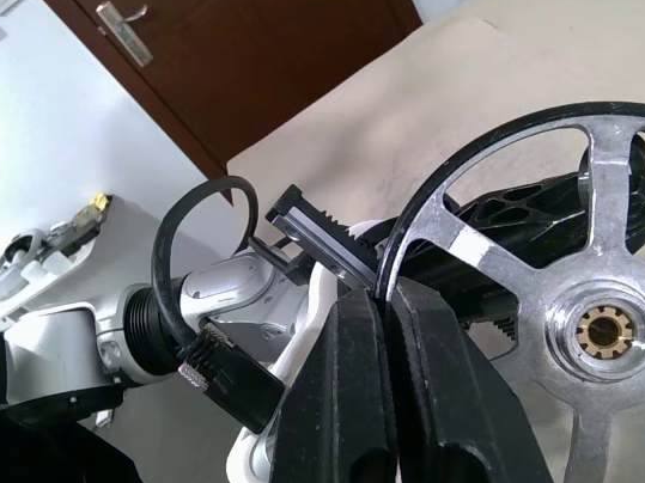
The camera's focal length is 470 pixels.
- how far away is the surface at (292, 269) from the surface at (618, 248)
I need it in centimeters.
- The distance is about 15.5 cm.
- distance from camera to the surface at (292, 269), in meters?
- I'd say 0.230 m.
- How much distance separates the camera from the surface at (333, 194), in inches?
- 20.4 in from the camera.
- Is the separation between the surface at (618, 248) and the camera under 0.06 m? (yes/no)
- no
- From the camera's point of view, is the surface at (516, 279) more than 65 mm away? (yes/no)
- yes
